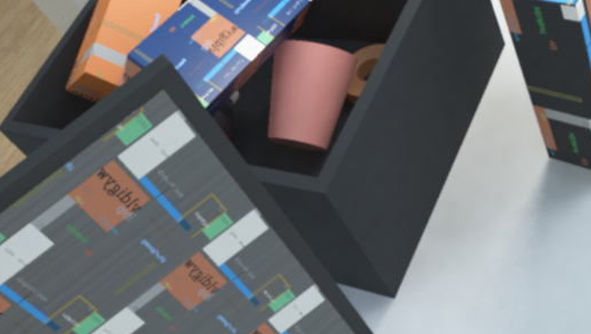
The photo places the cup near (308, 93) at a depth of 847 mm.
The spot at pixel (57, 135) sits 335 mm from the camera.
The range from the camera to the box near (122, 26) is 830 mm.
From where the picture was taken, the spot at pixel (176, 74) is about 339 mm away.
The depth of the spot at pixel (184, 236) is 391 mm.
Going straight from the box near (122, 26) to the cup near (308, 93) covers 194 mm.
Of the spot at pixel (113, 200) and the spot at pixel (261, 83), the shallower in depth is the spot at pixel (113, 200).
